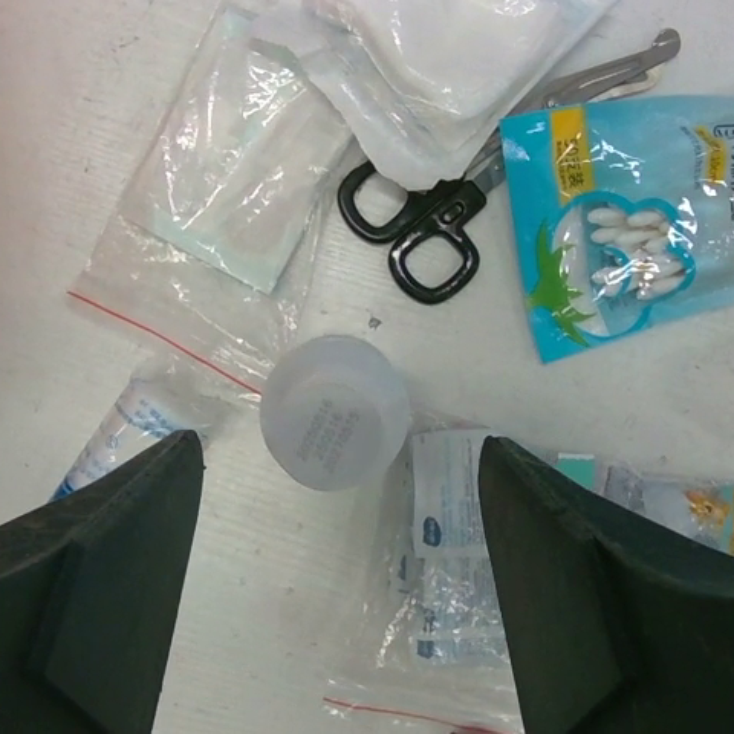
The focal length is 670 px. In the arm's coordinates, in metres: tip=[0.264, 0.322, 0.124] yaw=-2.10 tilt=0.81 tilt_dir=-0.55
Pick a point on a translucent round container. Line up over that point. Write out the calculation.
Translucent round container: at (335, 401)
Going straight down, the gripper lands at: (337, 433)
Gap right in the picture ≈ 0.000 m
Gap up in the picture ≈ 0.008 m
Picture right, in the arm's axes = (cos(yaw), sin(yaw)) = (cos(-2.10), sin(-2.10)) = (-0.505, -0.863)
Picture up, in the arm's axes = (-sin(yaw), cos(yaw)) = (0.863, -0.505)
Move = gap right · picture right + gap up · picture up = 0.000 · (-0.505, -0.863) + 0.008 · (0.863, -0.505) = (0.007, -0.004) m
Goal = tip + move = (0.264, 0.322) + (0.007, -0.004) = (0.271, 0.318) m
Length of the move = √(0.007² + (-0.004)²) = 0.008 m
Lined up before moving (within 0.02 m)? 0.008 < 0.02, so yes
